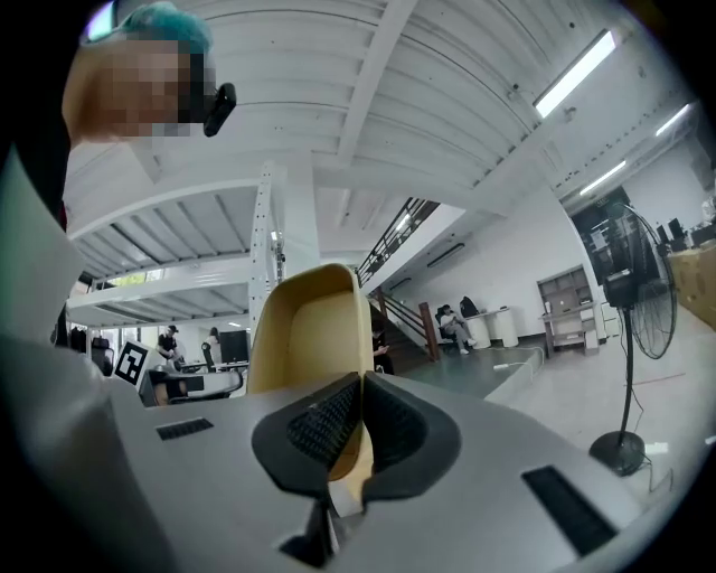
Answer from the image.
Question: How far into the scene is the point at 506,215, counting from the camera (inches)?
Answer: 106.1in

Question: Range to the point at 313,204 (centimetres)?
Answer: 122.9cm

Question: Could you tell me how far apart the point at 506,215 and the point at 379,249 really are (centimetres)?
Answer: 414.2cm

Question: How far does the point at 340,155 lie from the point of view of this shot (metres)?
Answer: 1.468m

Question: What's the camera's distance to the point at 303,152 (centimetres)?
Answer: 141.8cm

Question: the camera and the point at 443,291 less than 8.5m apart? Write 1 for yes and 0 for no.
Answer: 1

